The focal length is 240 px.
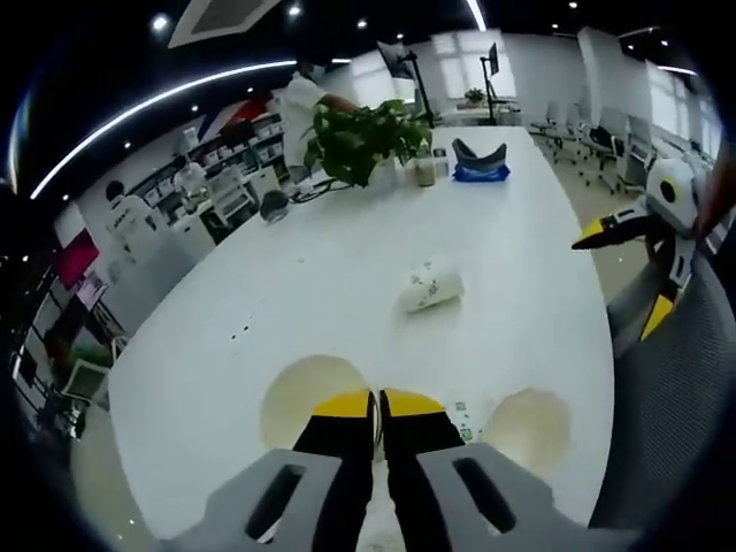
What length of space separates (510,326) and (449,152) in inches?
37.58

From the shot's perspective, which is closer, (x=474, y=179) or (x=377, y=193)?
(x=474, y=179)

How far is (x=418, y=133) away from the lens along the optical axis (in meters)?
0.614

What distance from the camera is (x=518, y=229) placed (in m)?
0.431

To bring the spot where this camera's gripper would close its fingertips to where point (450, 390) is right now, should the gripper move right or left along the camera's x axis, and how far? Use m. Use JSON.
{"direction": "right", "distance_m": 0.091}

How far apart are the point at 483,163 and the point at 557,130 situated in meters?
3.862

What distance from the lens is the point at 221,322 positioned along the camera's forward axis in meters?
0.465

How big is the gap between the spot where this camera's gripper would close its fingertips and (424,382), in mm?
173

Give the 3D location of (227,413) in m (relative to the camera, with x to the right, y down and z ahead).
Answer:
(-0.229, 0.216, 0.285)

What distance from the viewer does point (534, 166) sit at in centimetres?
66.7

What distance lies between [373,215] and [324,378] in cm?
56.2

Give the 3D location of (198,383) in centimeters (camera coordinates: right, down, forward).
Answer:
(-33.5, 20.6, 34.1)

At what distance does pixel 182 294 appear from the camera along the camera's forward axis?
25.57 inches

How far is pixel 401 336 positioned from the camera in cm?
32.7

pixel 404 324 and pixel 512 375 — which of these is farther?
pixel 404 324

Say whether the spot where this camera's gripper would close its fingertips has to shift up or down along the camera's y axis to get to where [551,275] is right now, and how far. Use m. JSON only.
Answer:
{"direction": "up", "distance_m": 0.051}

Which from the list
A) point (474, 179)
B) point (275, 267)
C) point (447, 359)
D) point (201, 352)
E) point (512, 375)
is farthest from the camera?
point (474, 179)

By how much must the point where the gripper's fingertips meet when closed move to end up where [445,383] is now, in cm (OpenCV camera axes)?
(8.7, 7.6, 13.2)

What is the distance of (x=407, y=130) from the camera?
1.983 feet

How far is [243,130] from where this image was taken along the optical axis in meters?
3.071

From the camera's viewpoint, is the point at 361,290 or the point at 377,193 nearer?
the point at 361,290

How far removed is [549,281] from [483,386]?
0.208m

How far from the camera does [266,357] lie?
360 millimetres

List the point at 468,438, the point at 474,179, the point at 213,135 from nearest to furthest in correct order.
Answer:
the point at 468,438
the point at 474,179
the point at 213,135

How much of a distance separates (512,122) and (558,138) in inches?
45.18

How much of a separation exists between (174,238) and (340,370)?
1.040m

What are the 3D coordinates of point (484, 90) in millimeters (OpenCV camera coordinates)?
(1858, -3096, 2852)
